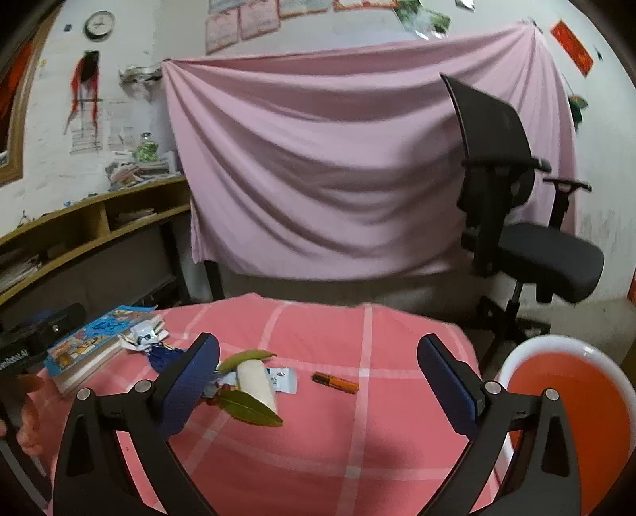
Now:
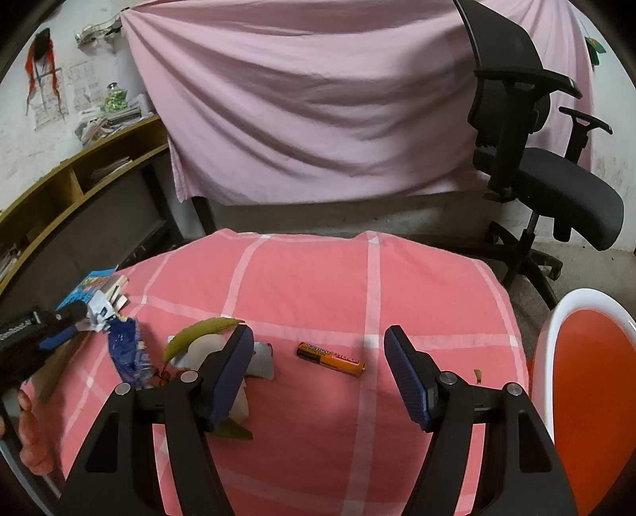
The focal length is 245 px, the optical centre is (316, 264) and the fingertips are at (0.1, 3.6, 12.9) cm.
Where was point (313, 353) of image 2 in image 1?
[324, 377]
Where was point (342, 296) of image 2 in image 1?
[345, 343]
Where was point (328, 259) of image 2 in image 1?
[336, 320]
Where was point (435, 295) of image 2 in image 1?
[411, 345]
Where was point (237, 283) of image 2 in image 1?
[269, 331]
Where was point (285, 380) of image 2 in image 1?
[304, 394]
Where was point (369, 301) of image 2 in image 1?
[363, 348]
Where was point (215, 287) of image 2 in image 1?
[251, 333]
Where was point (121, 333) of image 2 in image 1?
[164, 356]
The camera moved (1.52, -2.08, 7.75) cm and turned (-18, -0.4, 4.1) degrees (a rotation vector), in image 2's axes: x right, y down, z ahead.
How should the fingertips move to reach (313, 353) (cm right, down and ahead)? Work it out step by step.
In image 1: (324, 377)
Lens distortion: too large to triangulate
Estimated depth: about 13.6 cm
Right of the camera: about -0.2 cm
Down from the camera: about 5.2 cm
From the fingertips = (right, down, depth) - fingertips = (-0.2, 5.2, 13.6) - (0.1, 3.6, 12.9) = (-0.3, 1.6, 0.7) cm
Between the fingers? maybe
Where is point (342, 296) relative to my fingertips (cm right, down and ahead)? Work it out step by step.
In image 1: (345, 343)
Lens distortion: too large to triangulate
Estimated depth: about 16.6 cm
Right of the camera = (x - centre x) * depth / focal length = (342 - 316) * 16.6 / 245 = 1.8 cm
Down from the camera = (y - centre y) * depth / focal length = (296 - 264) * 16.6 / 245 = 2.2 cm
From the fingertips = (right, down, depth) - fingertips = (1.8, 2.2, 16.6) - (0.1, 3.6, 12.9) = (1.7, -1.4, 3.7) cm
Between the fingers? no
